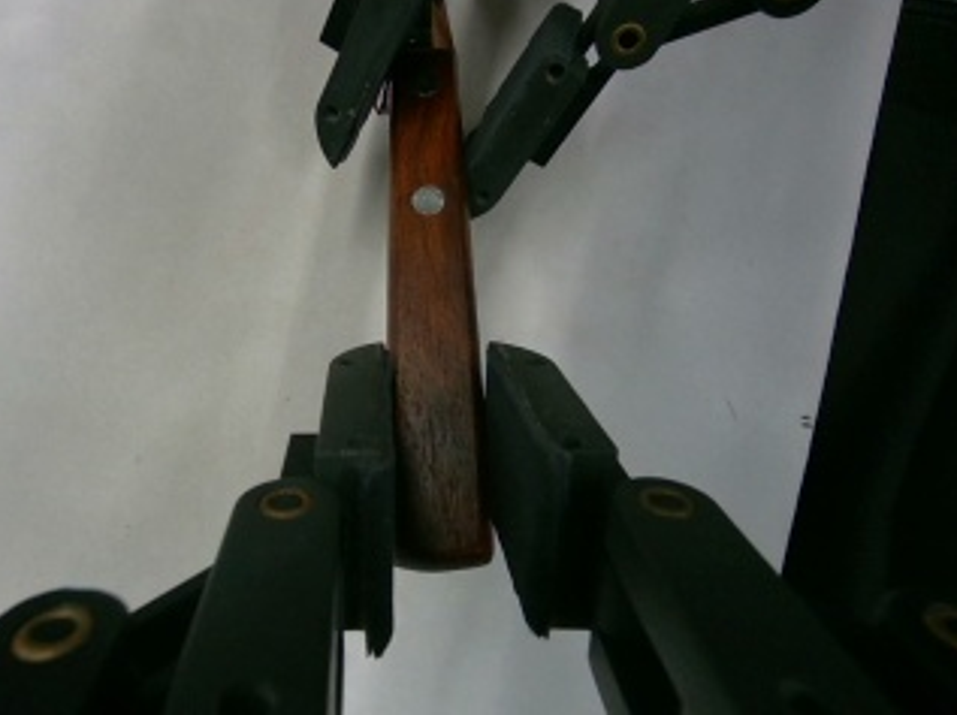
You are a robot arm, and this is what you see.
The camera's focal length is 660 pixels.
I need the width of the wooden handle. 0.012 metres
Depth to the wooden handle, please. 0.086 metres
